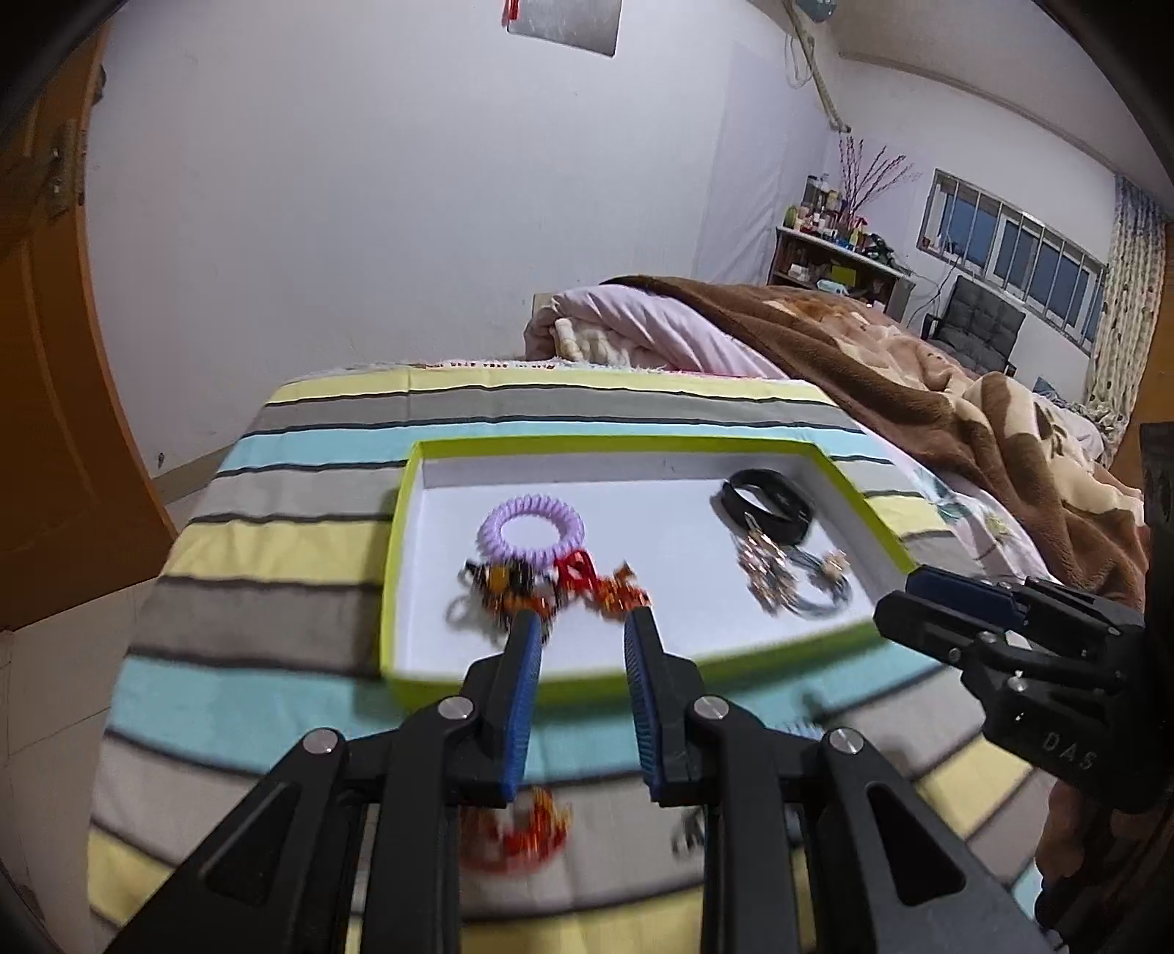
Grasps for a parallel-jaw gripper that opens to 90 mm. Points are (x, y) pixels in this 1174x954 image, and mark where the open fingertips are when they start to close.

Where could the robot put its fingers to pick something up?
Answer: [[785, 566], [860, 570]]

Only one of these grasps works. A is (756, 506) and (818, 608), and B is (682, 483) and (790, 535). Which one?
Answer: A

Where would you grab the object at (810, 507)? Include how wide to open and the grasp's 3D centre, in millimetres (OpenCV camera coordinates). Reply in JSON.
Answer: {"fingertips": [[719, 531], [823, 522]], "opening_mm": 86, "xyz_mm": [124, 14, 266]}

